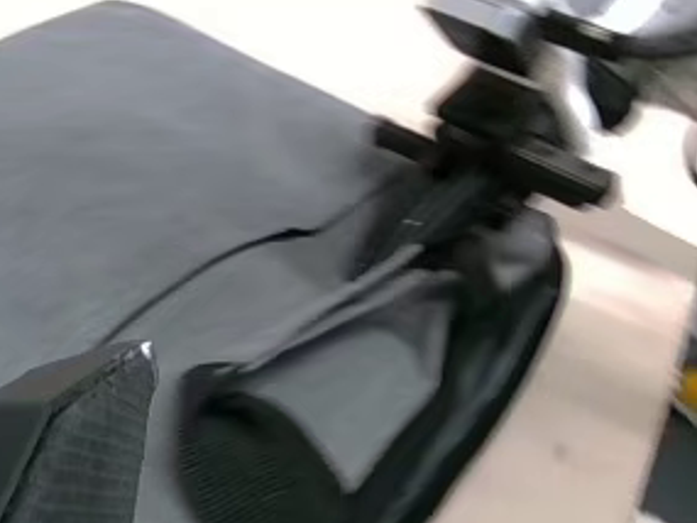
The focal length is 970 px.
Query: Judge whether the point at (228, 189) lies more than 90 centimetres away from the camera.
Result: Nope.
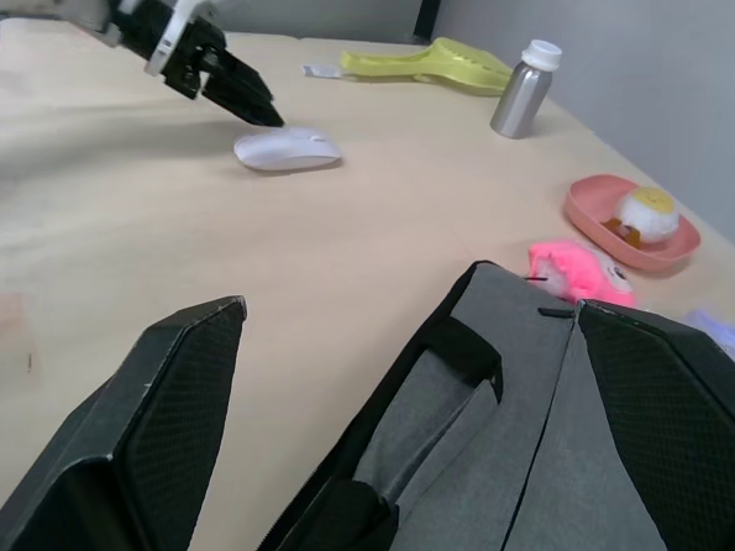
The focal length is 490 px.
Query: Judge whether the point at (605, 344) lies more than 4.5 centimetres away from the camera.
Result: Yep.
